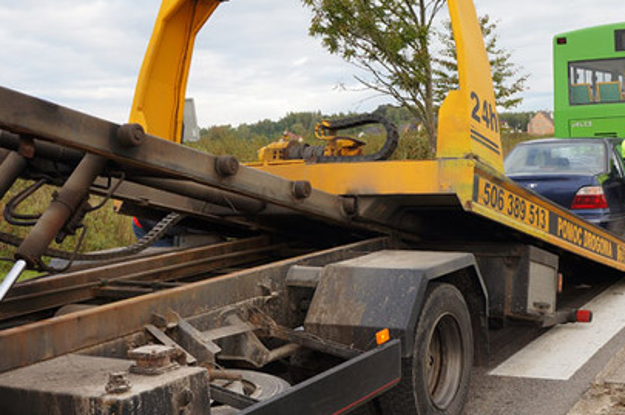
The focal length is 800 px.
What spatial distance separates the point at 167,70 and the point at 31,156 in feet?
8.35

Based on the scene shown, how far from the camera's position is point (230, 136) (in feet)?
30.1

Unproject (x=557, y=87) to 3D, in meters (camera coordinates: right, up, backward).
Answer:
(4.17, 2.05, -13.34)

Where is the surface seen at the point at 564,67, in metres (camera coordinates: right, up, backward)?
(4.25, 2.38, -13.28)

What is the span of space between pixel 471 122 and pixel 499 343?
8.12 ft

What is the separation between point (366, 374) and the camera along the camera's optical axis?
3.55 m

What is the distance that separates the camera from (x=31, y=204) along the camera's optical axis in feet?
13.4

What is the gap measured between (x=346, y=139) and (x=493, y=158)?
1.03 meters

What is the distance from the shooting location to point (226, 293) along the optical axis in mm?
3923

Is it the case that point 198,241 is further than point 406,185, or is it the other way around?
point 198,241

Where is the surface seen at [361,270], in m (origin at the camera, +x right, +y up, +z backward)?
(0.26, -0.33, -4.17)

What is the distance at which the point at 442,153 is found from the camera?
15.1 feet

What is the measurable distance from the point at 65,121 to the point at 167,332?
1012 millimetres

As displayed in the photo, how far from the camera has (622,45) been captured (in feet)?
41.6

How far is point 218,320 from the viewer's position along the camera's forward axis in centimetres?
382

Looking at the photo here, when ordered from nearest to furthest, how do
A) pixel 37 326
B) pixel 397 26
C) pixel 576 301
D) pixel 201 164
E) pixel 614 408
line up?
pixel 37 326, pixel 201 164, pixel 614 408, pixel 576 301, pixel 397 26

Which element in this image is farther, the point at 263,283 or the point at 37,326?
the point at 263,283

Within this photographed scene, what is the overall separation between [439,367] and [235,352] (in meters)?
1.34

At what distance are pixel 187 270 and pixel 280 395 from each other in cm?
195

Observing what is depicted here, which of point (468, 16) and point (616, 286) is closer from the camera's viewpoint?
point (468, 16)

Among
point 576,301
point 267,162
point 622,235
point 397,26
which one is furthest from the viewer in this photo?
point 397,26

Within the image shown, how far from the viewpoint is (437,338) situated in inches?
178

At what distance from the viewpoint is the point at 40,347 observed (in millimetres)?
3074
